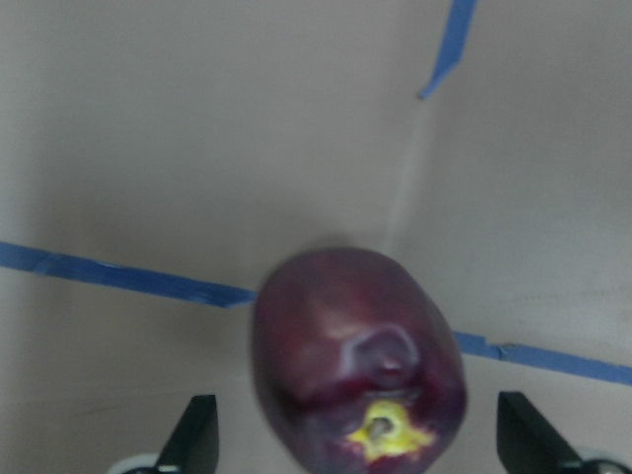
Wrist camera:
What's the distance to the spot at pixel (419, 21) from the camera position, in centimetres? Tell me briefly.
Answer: The z-distance from the camera to the spot at pixel (419, 21) is 17.9 cm.
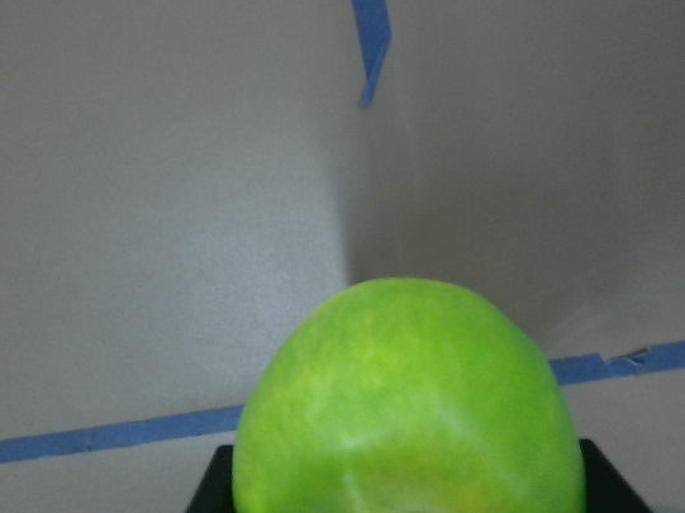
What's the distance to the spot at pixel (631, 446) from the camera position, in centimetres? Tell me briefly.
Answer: The z-distance from the camera to the spot at pixel (631, 446) is 19.9 cm.
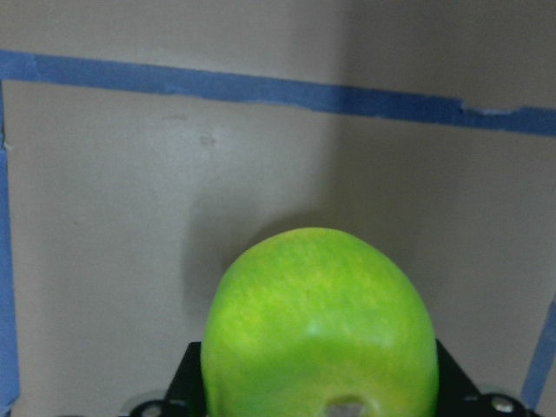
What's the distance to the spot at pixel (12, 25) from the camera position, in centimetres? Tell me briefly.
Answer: The z-distance from the camera to the spot at pixel (12, 25) is 14.1 cm.
